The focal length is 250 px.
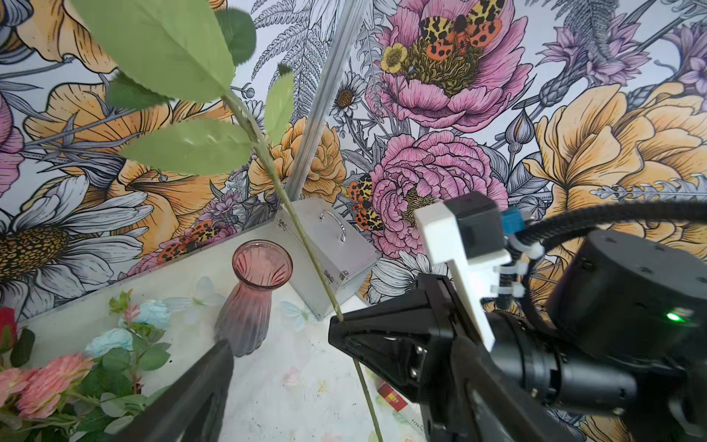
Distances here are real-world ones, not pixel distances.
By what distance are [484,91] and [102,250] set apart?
0.80 metres

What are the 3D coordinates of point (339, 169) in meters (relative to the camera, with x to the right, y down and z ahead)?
(-0.019, -0.124, 0.746)

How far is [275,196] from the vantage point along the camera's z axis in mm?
820

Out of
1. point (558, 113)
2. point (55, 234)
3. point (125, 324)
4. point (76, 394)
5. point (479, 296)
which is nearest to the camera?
point (479, 296)

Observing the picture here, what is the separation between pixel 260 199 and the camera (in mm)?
764

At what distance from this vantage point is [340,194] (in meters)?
0.77

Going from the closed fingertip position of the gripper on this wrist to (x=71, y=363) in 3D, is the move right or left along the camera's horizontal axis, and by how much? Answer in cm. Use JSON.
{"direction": "left", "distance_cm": 36.9}

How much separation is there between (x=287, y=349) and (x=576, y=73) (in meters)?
0.75

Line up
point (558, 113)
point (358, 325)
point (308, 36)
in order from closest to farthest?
point (358, 325), point (558, 113), point (308, 36)

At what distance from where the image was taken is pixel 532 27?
44.7 cm

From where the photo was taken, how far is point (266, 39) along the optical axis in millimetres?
480

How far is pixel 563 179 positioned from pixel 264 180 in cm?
70.3

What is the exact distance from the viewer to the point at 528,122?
0.49m

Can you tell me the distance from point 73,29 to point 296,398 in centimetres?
61.1

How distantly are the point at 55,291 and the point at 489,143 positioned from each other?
86.4 centimetres

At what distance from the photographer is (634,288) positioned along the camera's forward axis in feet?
0.43

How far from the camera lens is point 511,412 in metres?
0.07

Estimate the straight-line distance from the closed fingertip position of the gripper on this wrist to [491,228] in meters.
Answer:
0.11

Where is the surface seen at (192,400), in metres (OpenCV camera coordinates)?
(-0.042, 0.048, 0.068)

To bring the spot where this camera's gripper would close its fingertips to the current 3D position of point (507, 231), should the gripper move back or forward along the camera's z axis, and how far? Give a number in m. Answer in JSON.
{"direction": "forward", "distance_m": 0.058}

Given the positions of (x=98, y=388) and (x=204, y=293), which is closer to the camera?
(x=98, y=388)

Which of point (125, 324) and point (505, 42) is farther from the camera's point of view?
point (505, 42)

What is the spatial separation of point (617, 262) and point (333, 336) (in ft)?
0.60

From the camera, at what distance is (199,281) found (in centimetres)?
57.9

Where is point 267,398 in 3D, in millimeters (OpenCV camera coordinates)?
(-147, 322, 463)

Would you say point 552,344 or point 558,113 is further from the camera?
point 558,113

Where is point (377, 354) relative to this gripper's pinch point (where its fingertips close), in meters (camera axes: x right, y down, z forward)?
(0.025, 0.052, 0.097)
